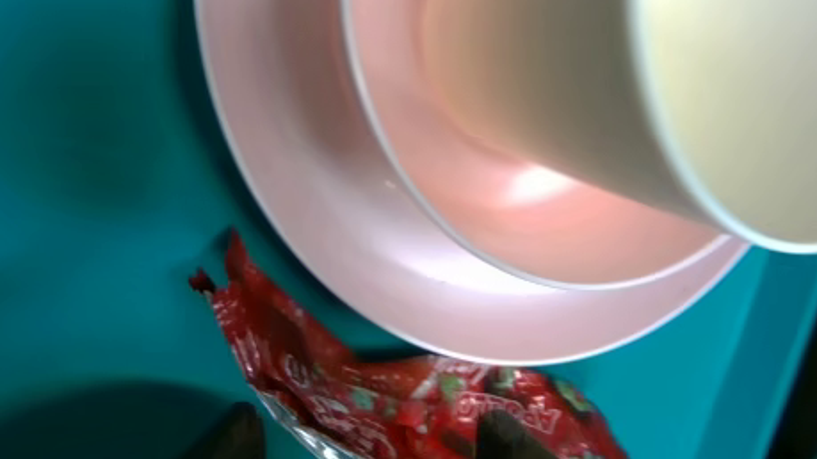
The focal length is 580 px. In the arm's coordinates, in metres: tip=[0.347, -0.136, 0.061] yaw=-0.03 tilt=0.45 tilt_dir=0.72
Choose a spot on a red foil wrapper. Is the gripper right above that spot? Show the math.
Red foil wrapper: pixel (380, 415)
Spot straight below the gripper: (310, 353)
Offset right in the image: about 0.017 m
Offset up in the image: about -0.017 m
Image right, in the arm's axes = (cos(yaw), sin(yaw)) = (cos(-0.03), sin(-0.03)) = (1.000, -0.030)
Image up, in the arm's axes = (-sin(yaw), cos(yaw)) = (0.030, 1.000)
Move = offset right * image right + offset up * image up = 0.017 * (1.000, -0.030) + (-0.017) * (0.030, 1.000) = (0.016, -0.018) m
Target = tip + move = (0.347, -0.136) + (0.016, -0.018) = (0.363, -0.154) m
Distance to move = sqrt(0.016^2 + (-0.018)^2) = 0.024 m
Lined up (within 0.02 m)? 0.024 >= 0.02, so no
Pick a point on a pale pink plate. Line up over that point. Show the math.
Pale pink plate: pixel (479, 315)
Spot straight below the gripper: (310, 353)
Offset right in the image: about 0.050 m
Offset up in the image: about 0.001 m
Image right, in the arm's axes = (cos(yaw), sin(yaw)) = (cos(-0.03), sin(-0.03)) = (1.000, -0.030)
Image up, in the arm's axes = (-sin(yaw), cos(yaw)) = (0.030, 1.000)
Move = offset right * image right + offset up * image up = 0.050 * (1.000, -0.030) + 0.001 * (0.030, 1.000) = (0.050, -0.001) m
Target = tip + move = (0.347, -0.136) + (0.050, -0.001) = (0.397, -0.137) m
Distance to move = sqrt(0.050^2 + (-0.001)^2) = 0.050 m
Lined up already (within 0.02 m)? 0.050 >= 0.02, so no
